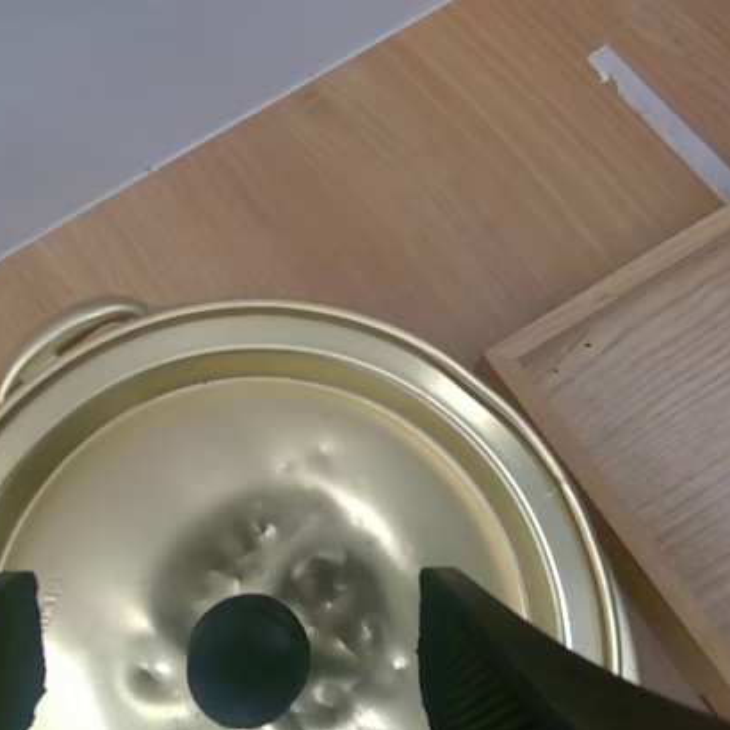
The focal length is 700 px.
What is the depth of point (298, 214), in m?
0.285
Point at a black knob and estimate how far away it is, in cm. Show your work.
Position in the image: (248, 648)
Opposite edges: (248, 595), (248, 727)
Apparent size = 727 - 595 = 132 px
Actual size ≈ 2.9 cm
Depth = focal length · actual size / apparent size = 700 · 2.9 / 132 = 15.4 cm
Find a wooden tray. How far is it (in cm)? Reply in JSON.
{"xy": [691, 387], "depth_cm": 24.3}
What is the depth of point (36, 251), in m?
0.290
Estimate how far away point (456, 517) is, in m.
0.177
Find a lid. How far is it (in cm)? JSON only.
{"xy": [283, 458], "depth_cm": 18.5}
